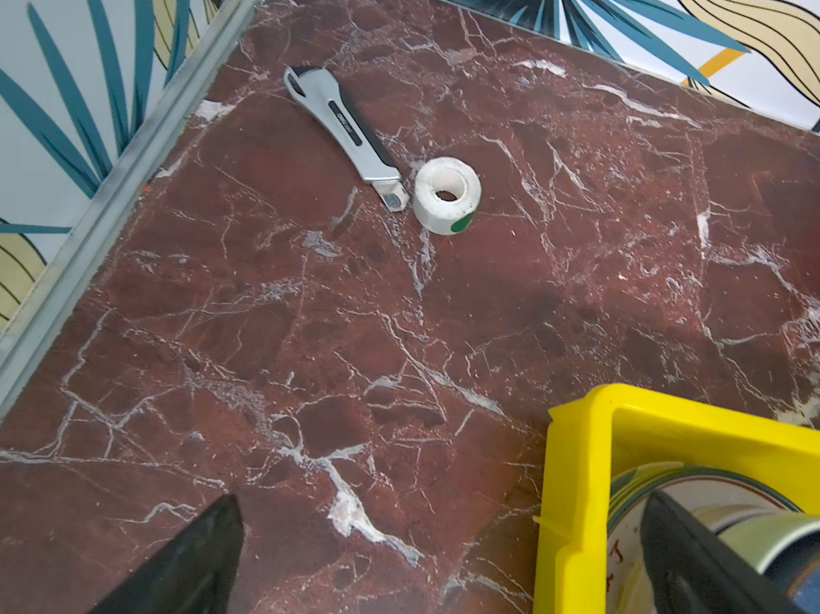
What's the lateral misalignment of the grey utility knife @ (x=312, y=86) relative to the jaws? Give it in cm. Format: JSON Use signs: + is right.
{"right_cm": -10.9}

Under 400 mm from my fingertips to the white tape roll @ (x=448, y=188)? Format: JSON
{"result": true}

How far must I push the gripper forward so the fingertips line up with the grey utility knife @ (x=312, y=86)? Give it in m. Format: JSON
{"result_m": 0.327}

